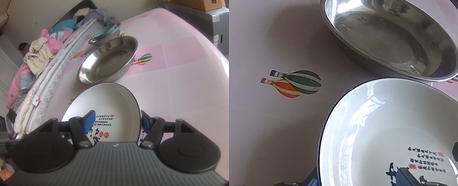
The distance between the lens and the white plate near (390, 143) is 18.8 cm.
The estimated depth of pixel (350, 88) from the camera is 24.0 cm.
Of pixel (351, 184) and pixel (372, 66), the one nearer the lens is pixel (351, 184).
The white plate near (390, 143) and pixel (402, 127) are 2.0 cm apart.
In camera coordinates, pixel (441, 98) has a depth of 21.2 cm.
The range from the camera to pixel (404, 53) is 31.2 cm.
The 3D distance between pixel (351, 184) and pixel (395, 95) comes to 9.0 cm.
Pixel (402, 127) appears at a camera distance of 20.0 cm.
